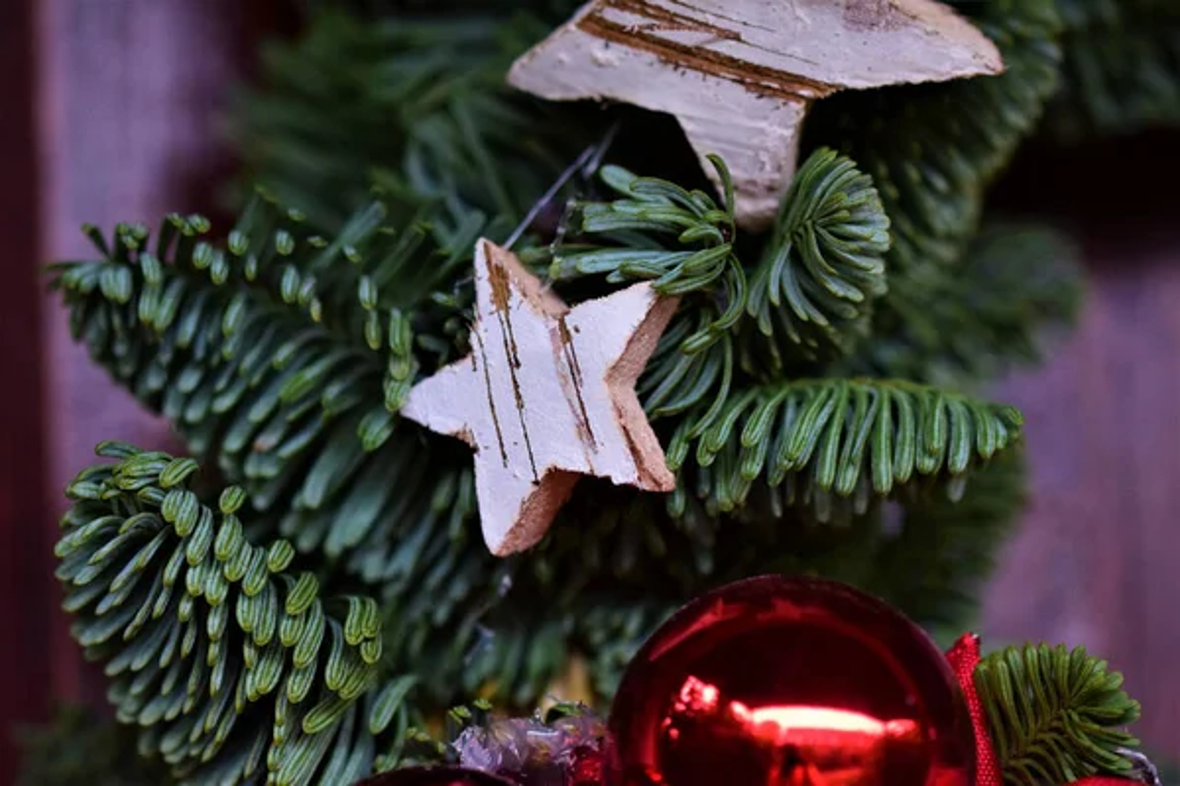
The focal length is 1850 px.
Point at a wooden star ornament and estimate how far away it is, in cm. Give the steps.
Pixel: (547, 397)
Endpoints: (516, 551), (563, 303)
Apparent size = sqrt((563 - 516)^2 + (551 - 303)^2) = 252 px
Physical size: about 4.2 cm
Depth = focal length * physical size / apparent size = 1850 * 4.2 / 252 = 30.8 cm
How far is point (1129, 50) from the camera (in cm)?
42.0
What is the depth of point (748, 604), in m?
0.280
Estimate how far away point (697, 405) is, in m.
0.314
